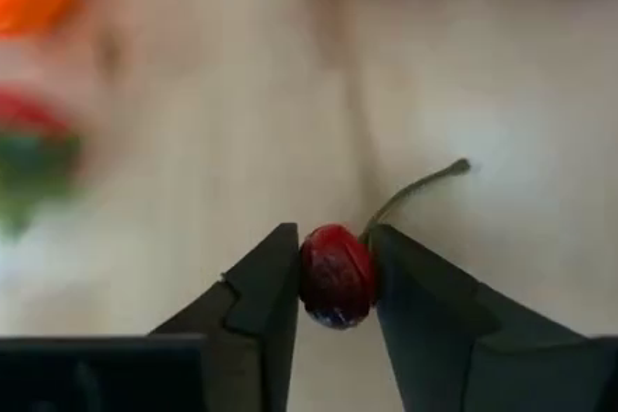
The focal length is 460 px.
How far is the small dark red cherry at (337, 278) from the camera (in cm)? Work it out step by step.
Physical size ≈ 2.2 cm
Edge pixels: (336, 328), (340, 225)
Apparent size = √((340 − 336)² + (328 − 225)²) = 103 px
Distance = focal length × physical size / apparent size = 460 × 2.2 / 103 = 9.8 cm
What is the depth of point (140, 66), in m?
0.14
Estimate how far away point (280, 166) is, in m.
0.12
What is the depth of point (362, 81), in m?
0.12
